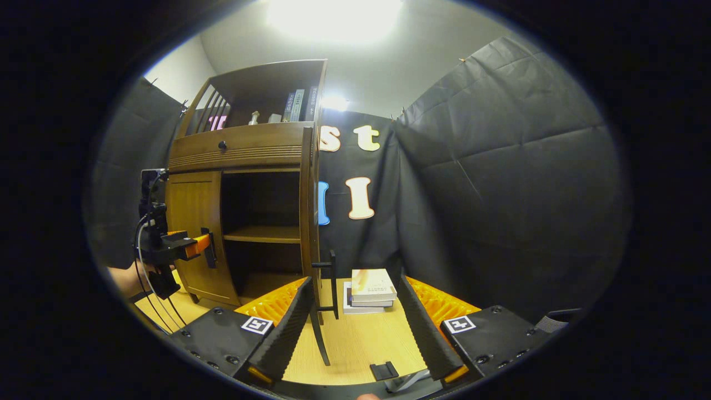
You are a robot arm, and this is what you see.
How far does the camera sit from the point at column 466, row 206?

622 mm

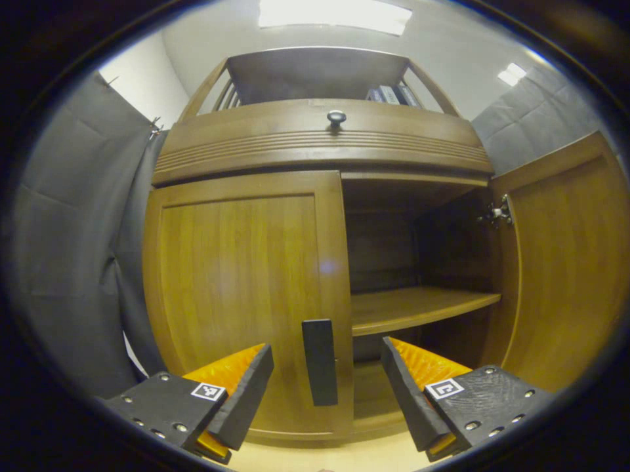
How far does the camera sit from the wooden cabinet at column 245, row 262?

233 mm

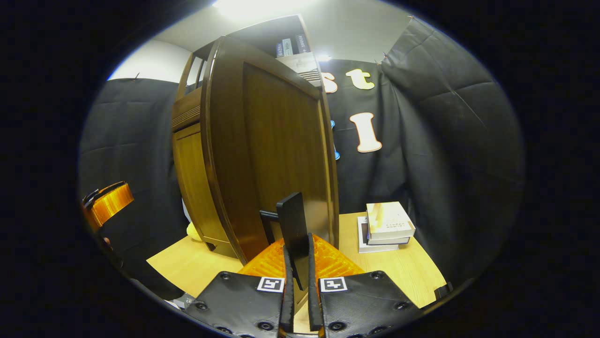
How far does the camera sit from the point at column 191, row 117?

365 mm

